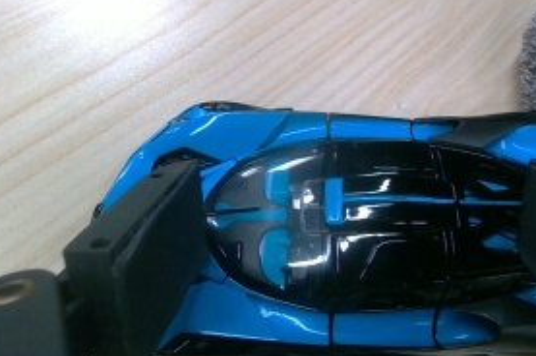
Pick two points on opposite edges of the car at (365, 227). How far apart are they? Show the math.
Real span ≈ 6.2 cm
Endpoints: (365, 117), (367, 355)
Span in pixels = √((367 − 365)² + (355 − 117)²) = 238 px
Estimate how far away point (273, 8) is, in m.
0.173
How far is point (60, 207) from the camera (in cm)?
12.7
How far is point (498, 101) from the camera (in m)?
0.160
